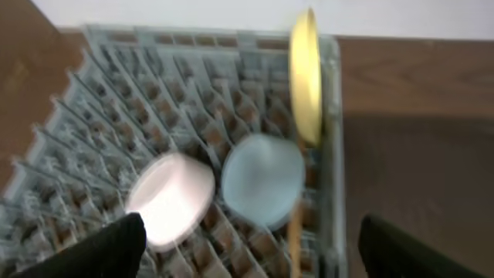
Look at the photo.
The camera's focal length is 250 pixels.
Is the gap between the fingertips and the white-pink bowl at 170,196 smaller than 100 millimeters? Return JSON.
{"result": false}
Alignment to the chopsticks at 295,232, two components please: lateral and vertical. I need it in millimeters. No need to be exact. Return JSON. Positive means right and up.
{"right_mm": 64, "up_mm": -194}
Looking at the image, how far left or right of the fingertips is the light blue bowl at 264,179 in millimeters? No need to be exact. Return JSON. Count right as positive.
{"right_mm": 19}
